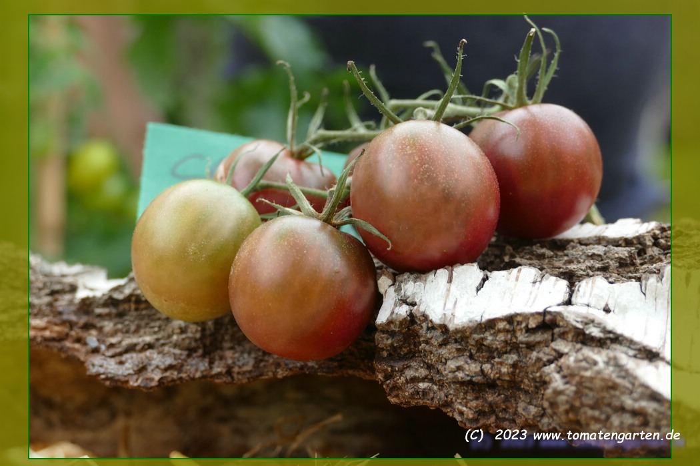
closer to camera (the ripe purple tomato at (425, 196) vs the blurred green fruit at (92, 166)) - The ripe purple tomato
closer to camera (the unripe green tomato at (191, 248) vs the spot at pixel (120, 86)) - The unripe green tomato at (191, 248)
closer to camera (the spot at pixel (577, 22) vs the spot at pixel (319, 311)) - The spot at pixel (319, 311)
